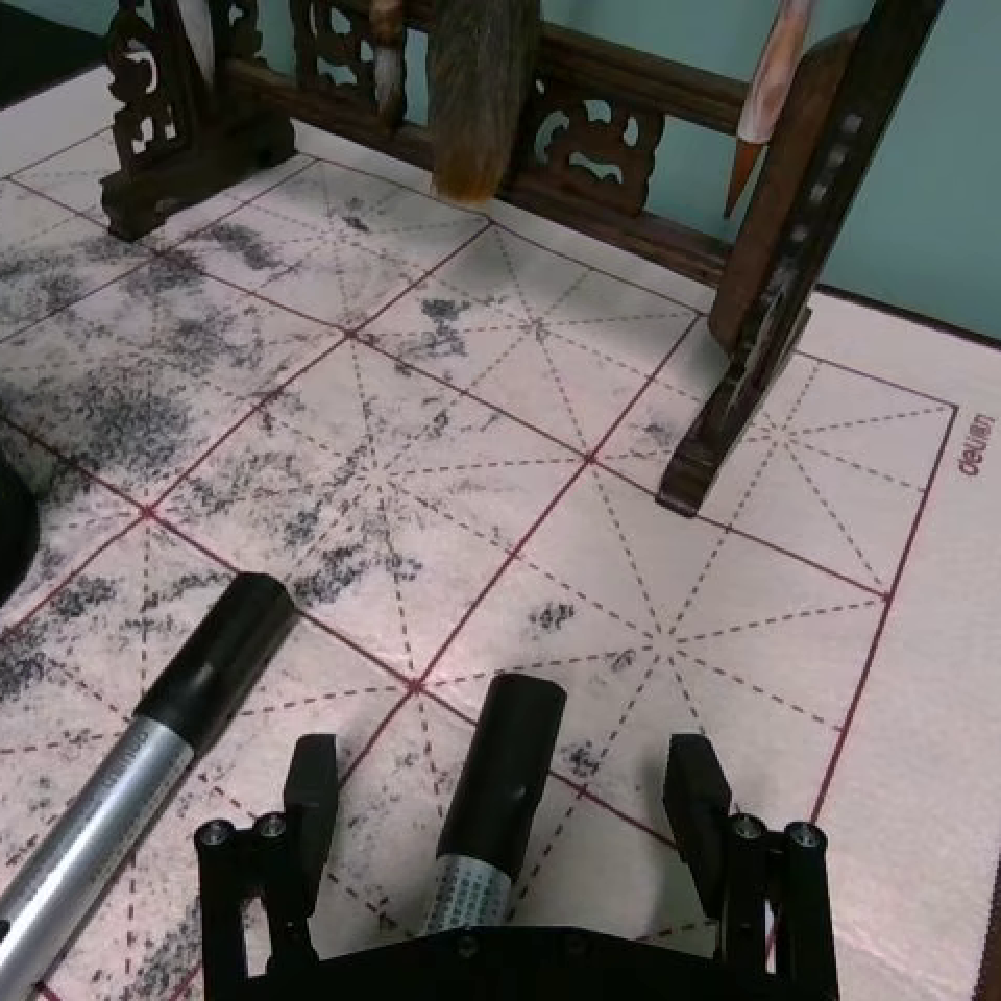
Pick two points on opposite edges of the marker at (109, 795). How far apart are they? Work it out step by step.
Real size: about 1.6 cm
Endpoints: (89, 781), (147, 822)
Size in the image = sqrt((147 - 89)^2 + (822 - 781)^2) = 71 px
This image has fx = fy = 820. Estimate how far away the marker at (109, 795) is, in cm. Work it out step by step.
Distance = focal length * real size / size in the image = 820 * 1.6 / 71 = 18.5 cm
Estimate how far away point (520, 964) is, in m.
0.103
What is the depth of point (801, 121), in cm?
20.8
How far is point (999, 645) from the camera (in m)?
0.228
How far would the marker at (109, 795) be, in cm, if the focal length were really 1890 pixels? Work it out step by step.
Distance = focal length * real size / size in the image = 1890 * 1.6 / 71 = 42.6 cm
